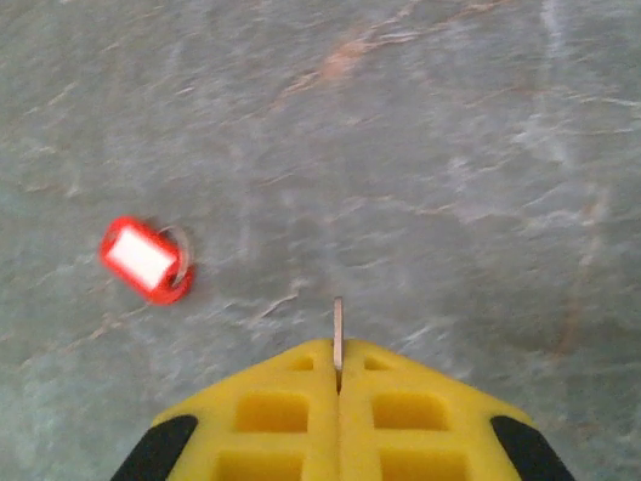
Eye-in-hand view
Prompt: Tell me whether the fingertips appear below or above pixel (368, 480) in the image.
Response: above

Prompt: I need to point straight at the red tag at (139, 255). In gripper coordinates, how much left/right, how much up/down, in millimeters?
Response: 80 millimeters to the left, then 33 millimeters down

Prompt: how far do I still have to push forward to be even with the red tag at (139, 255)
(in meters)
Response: 0.086 meters

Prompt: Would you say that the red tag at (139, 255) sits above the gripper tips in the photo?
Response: yes

